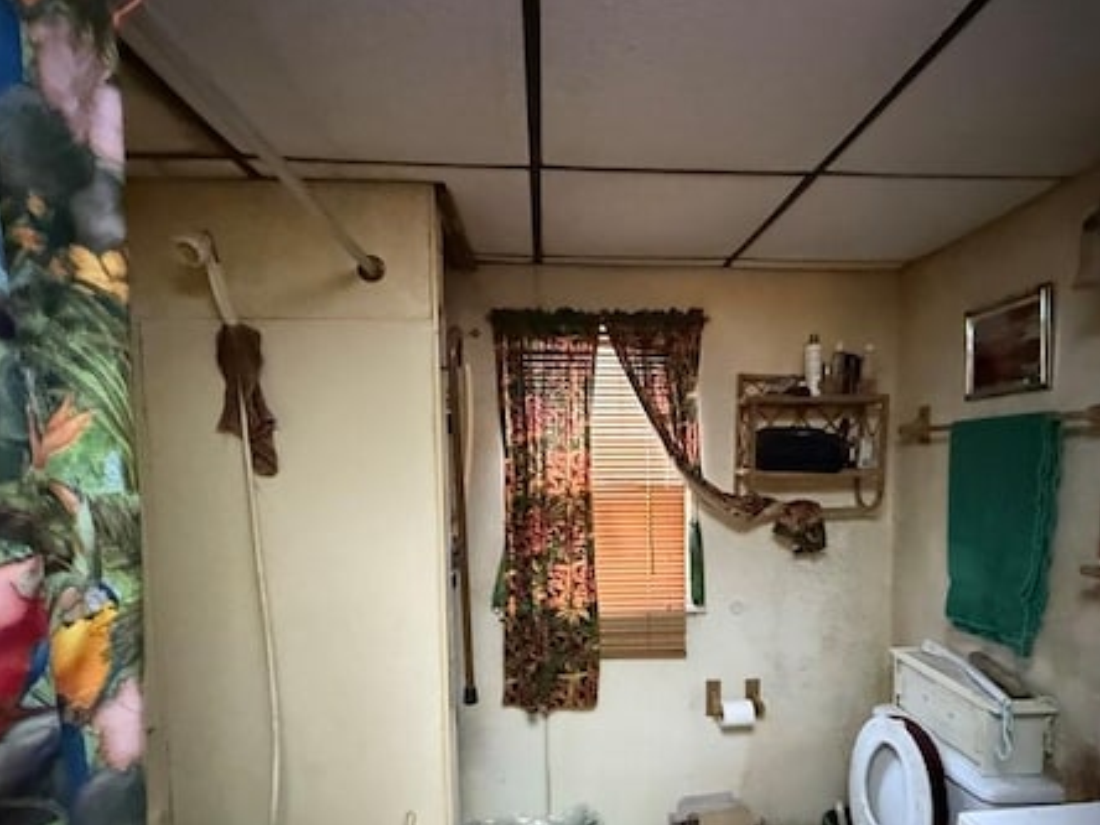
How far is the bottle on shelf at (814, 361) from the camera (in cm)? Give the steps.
Opposite edges: (813, 334), (813, 396)
Physical size ~ 20.5 cm
Apparent size = 396 - 334 = 62 px
Focal length ~ 700 px
Distance = focal length * physical size / apparent size = 700 * 20.5 / 62 = 231.5 cm
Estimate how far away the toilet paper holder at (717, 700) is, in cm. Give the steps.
Opposite edges: (705, 698), (762, 698)
Physical size ~ 20.3 cm
Apparent size = 762 - 705 = 57 px
Distance = focal length * physical size / apparent size = 700 * 20.3 / 57 = 249.3 cm
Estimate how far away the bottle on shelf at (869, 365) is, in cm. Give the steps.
Opposite edges: (871, 343), (869, 393)
Physical size ~ 17.6 cm
Apparent size = sqrt((871 - 869)**2 + (393 - 343)**2) = 50 px
Distance = focal length * physical size / apparent size = 700 * 17.6 / 50 = 246.4 cm
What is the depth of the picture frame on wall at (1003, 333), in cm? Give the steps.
Opposite edges: (1051, 283), (967, 400)
Physical size ~ 38.3 cm
Apparent size = sqrt((1051 - 967)**2 + (400 - 283)**2) = 144 px
Distance = focal length * physical size / apparent size = 700 * 38.3 / 144 = 186.2 cm
